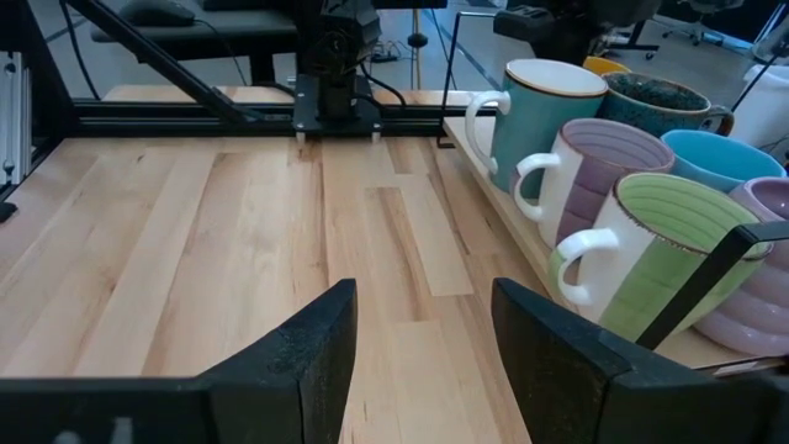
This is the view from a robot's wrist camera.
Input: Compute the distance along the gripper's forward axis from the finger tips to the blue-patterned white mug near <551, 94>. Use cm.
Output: Along where the gripper points, the separation between its tips and the blue-patterned white mug near <551, 94> is 27.1 centimetres.
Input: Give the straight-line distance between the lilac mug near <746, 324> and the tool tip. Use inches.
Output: Measured from the fingertips, the lilac mug near <746, 324> is 11.3 inches away.
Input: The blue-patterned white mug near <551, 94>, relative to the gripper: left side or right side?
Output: The blue-patterned white mug near <551, 94> lies to the gripper's right.
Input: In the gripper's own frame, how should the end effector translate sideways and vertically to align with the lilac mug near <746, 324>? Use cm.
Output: Aligning the claw with the lilac mug near <746, 324> in the gripper's own frame takes 23.1 centimetres right and 10.4 centimetres down.
